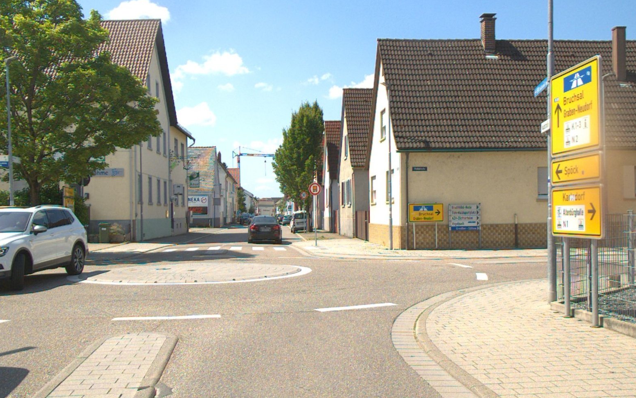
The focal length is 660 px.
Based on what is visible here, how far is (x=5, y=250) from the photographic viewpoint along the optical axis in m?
13.2

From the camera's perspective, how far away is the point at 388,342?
7872 millimetres

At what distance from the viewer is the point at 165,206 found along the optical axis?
47149mm

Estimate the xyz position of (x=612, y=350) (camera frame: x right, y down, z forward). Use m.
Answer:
(3.17, 1.55, 7.09)

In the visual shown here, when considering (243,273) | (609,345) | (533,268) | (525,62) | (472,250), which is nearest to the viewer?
(609,345)

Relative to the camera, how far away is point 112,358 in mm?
6861

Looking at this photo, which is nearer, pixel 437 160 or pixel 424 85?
pixel 437 160

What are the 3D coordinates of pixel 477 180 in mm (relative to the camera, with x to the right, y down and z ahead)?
(6380, -705, 26439)

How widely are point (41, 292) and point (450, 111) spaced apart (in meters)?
18.9

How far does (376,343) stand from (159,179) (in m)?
39.5

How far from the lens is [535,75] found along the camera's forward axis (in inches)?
1153

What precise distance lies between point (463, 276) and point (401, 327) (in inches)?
263

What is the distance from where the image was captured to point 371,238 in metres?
33.5

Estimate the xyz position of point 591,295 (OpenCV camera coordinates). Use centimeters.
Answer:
(442, 148, 1065)

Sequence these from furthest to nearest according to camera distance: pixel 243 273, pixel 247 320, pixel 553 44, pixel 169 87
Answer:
pixel 169 87, pixel 243 273, pixel 553 44, pixel 247 320

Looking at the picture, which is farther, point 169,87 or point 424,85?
point 169,87

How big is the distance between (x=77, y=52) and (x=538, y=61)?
19606 mm

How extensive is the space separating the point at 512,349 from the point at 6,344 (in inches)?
236

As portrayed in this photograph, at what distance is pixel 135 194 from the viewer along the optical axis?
38.4m

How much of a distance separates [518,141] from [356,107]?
57.8ft

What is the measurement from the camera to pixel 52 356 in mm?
7089

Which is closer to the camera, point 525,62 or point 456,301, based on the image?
point 456,301

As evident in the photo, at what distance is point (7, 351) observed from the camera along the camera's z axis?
7.51 meters
